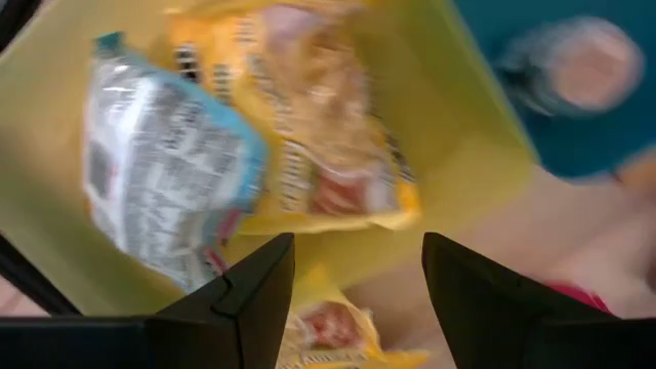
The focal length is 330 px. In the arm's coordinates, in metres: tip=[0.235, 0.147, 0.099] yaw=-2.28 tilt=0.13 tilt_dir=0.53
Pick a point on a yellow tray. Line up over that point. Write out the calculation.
Yellow tray: at (466, 134)
Spot straight below the gripper: (367, 185)
Gap right in the picture: about 0.059 m
Gap up in the picture: about 0.020 m
Picture right, in the arm's axes = (cos(yaw), sin(yaw)) = (cos(-2.28), sin(-2.28)) = (-0.651, -0.759)
Picture up, in the arm's axes = (-sin(yaw), cos(yaw)) = (0.759, -0.651)
Move = gap right * picture right + gap up * picture up = 0.059 * (-0.651, -0.759) + 0.020 * (0.759, -0.651) = (-0.023, -0.058) m
Goal = tip + move = (0.235, 0.147) + (-0.023, -0.058) = (0.212, 0.089) m
Distance to move = sqrt((-0.023)^2 + (-0.058)^2) = 0.062 m
Lined up before moving (within 0.02 m)? 0.062 >= 0.02, so no
